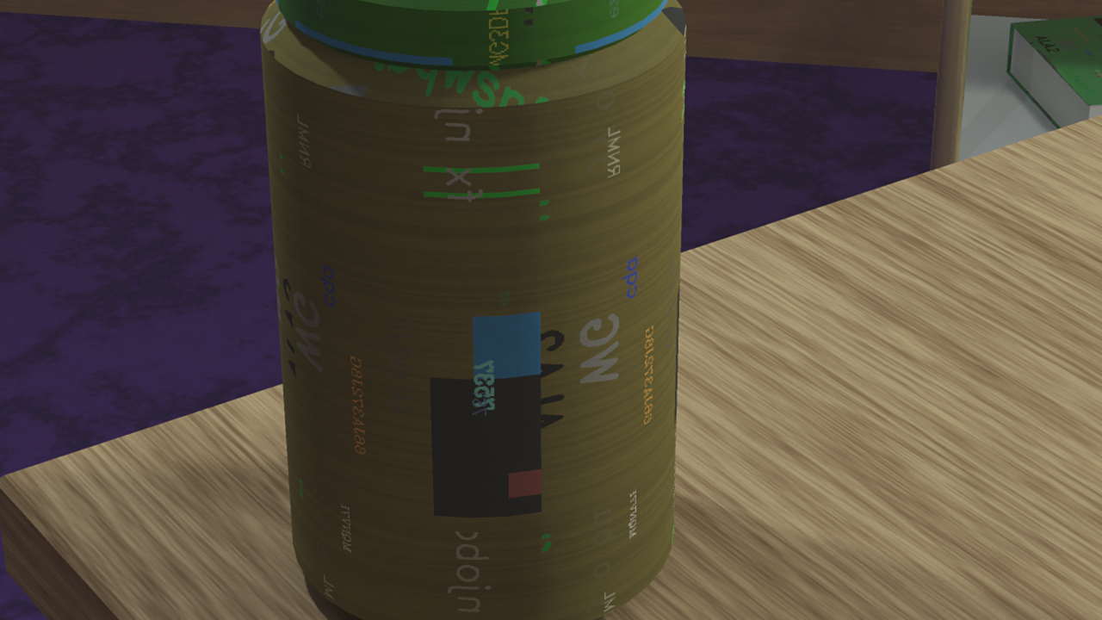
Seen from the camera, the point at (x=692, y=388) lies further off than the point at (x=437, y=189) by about 154 mm.
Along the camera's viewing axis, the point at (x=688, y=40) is 3086 mm out.
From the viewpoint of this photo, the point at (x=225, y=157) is 2846 mm away.
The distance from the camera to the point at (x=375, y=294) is 493 mm.
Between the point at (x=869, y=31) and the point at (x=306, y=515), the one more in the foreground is the point at (x=306, y=515).
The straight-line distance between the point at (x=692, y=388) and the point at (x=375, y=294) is 157 mm.
